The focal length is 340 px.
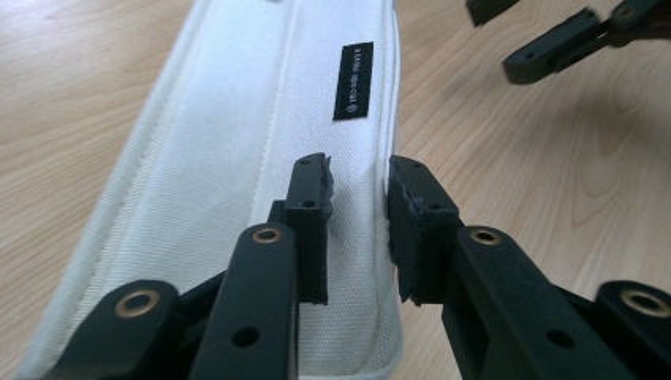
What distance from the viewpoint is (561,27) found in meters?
0.156

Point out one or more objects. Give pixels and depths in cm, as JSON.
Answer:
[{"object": "white pouch", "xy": [238, 159], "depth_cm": 16.5}]

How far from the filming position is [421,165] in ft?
0.343

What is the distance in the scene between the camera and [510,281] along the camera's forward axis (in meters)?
0.060

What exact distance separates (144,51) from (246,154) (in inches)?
3.47

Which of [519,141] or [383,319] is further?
[519,141]

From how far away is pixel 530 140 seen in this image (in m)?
0.218

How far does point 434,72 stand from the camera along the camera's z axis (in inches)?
9.07

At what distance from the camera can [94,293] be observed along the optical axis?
115 mm

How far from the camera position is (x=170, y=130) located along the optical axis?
0.163m

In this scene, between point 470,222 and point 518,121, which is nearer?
point 470,222

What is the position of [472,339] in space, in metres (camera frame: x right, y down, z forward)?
(0.027, 0.030, 0.068)

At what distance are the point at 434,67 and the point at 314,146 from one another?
0.128 meters

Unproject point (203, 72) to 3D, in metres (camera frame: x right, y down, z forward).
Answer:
(-0.070, -0.063, 0.181)

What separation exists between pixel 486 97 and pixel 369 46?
0.101 meters

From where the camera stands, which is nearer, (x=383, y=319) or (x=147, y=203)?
(x=383, y=319)

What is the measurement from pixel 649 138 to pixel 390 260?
25.8 cm

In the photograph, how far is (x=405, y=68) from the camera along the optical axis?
0.226 m
